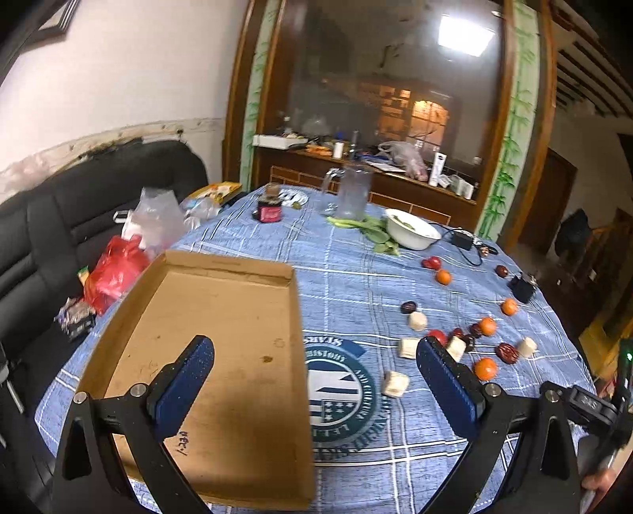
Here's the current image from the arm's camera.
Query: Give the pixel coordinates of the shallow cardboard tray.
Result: x=222, y=316
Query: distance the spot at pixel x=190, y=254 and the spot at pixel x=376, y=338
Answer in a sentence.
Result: The distance of the spot at pixel x=190, y=254 from the spot at pixel x=376, y=338 is about 29.2 centimetres.
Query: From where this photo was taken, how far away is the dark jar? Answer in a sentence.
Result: Seen from the camera, the dark jar lies at a depth of 52.7 centimetres.
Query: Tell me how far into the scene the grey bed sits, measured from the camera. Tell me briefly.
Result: This photo doesn't show any grey bed.
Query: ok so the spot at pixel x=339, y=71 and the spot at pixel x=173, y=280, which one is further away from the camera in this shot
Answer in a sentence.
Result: In terms of distance to the camera, between the spot at pixel x=339, y=71 and the spot at pixel x=173, y=280 the larger belongs to the spot at pixel x=339, y=71.
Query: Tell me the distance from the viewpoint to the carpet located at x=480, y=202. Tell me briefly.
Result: No carpet in view, so I can't say.
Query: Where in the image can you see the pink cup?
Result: I can't answer that: there isn't a pink cup in the photo.
